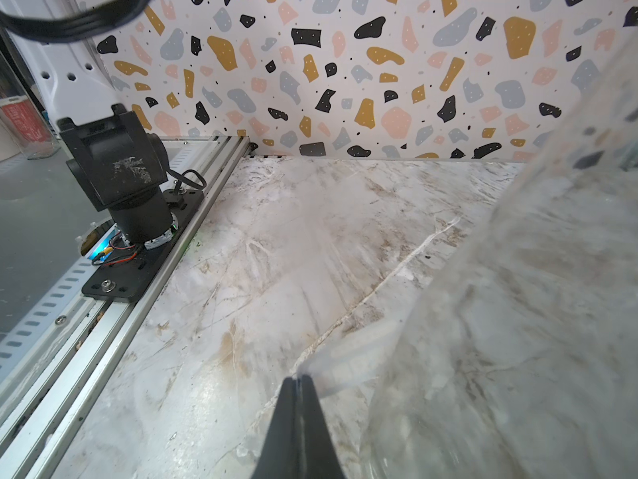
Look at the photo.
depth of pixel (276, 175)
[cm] 47.2
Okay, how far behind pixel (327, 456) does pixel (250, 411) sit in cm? 15.2
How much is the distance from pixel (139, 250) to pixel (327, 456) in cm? 34.8
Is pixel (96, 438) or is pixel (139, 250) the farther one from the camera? pixel (139, 250)
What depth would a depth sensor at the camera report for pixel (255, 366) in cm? 23.9
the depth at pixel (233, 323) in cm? 26.9
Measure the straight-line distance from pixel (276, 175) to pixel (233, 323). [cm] 27.6
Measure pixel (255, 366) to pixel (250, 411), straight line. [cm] 3.4
